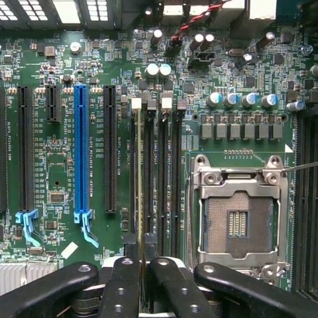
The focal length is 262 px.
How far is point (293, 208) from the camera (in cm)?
19.9
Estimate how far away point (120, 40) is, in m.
0.192
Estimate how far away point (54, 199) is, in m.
0.196
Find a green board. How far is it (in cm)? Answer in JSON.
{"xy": [57, 152], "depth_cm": 19.6}
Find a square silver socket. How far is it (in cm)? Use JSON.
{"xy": [240, 222], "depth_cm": 19.6}
